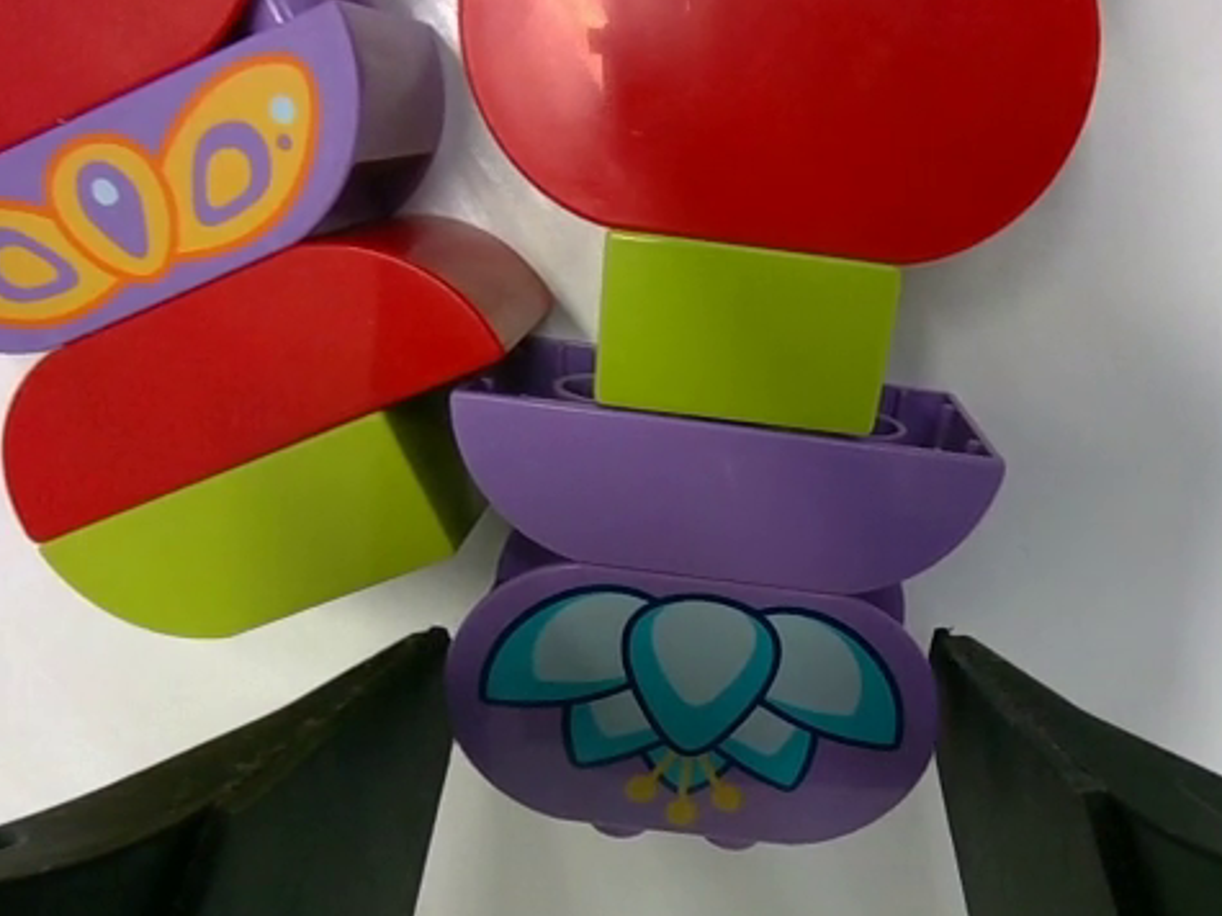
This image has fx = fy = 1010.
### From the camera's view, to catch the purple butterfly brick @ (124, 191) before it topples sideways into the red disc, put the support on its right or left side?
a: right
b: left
a

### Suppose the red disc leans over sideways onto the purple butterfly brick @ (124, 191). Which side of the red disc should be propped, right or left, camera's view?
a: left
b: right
a

